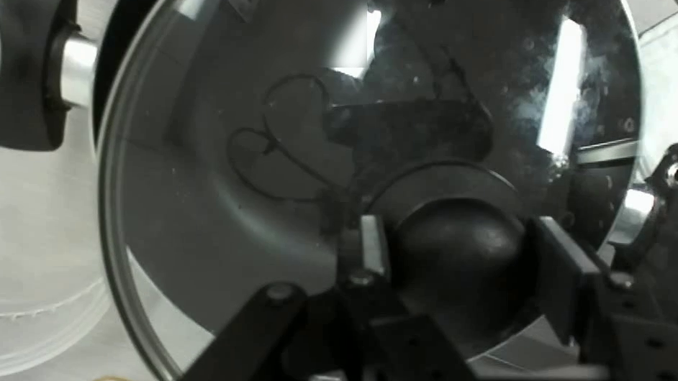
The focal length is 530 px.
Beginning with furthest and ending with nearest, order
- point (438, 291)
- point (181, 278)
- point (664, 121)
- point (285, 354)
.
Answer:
1. point (664, 121)
2. point (181, 278)
3. point (438, 291)
4. point (285, 354)

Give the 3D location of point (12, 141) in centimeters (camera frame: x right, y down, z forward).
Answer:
(-14.8, -2.2, 24.6)

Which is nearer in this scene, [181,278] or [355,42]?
[355,42]

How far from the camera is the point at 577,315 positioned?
12.9 cm

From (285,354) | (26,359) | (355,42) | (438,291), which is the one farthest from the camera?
(26,359)

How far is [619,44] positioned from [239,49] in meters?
0.136

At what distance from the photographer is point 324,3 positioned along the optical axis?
180 millimetres

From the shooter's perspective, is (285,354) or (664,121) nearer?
(285,354)

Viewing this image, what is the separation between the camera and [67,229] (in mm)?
367

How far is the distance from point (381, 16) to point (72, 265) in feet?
0.984

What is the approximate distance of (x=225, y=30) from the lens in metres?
0.186

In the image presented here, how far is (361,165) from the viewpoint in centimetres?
19.2

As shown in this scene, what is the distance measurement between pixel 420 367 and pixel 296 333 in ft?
0.105

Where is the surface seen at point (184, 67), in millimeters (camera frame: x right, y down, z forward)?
(-55, -44, 190)

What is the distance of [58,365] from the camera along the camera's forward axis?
0.402m

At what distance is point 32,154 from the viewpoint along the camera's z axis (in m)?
0.350

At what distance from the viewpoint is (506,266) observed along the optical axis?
14.5 cm

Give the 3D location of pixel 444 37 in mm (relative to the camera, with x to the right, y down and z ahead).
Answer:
(37, -53, 182)

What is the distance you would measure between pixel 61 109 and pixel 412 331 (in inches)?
8.64

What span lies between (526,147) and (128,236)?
0.153m

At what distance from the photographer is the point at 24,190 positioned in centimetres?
35.9

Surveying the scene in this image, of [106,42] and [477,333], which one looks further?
[106,42]

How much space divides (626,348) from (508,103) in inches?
4.38
